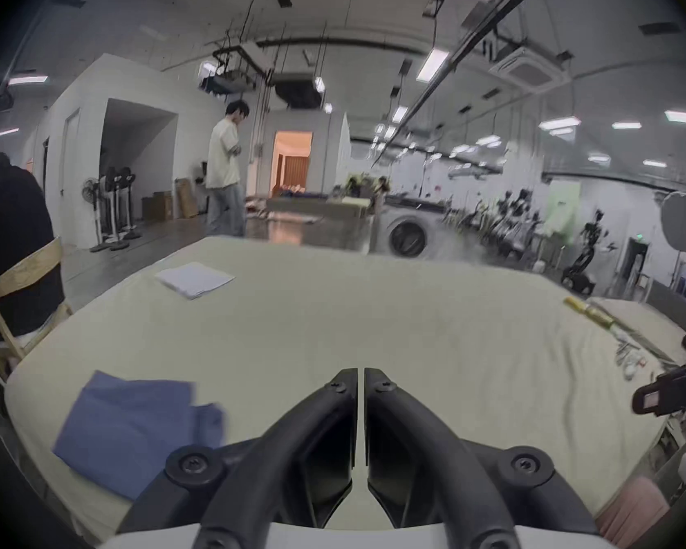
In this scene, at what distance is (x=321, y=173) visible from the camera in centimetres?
625.0

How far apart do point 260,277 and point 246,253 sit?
10.90 inches

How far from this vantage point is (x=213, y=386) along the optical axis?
0.992 feet

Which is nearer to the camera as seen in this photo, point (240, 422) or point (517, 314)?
point (240, 422)

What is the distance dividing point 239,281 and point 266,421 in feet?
1.566

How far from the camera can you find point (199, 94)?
3.546 meters

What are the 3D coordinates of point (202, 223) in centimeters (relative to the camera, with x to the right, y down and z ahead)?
(-304.3, -108.7, 437.9)

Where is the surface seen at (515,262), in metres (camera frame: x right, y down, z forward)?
(3.791, -0.261, 4.179)

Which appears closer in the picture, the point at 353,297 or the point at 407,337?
the point at 407,337

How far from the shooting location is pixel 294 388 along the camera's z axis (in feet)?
1.110

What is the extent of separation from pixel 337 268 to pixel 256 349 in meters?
0.542

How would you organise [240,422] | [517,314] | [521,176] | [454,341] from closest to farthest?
[240,422], [454,341], [517,314], [521,176]

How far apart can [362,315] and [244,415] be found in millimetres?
380

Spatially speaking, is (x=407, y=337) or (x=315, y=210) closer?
(x=407, y=337)

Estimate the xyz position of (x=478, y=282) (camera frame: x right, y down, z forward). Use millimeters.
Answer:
(635, 40, 963)

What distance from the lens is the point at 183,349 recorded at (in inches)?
13.96

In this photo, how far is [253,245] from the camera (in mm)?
1049

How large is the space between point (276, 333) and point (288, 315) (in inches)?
2.95

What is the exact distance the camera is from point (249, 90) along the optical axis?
14.431 feet

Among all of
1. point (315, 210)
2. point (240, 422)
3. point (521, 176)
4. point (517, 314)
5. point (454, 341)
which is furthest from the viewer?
point (521, 176)

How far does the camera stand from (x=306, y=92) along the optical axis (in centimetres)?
438.0

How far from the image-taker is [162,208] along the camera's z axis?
3.770m

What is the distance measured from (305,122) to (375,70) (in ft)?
9.775
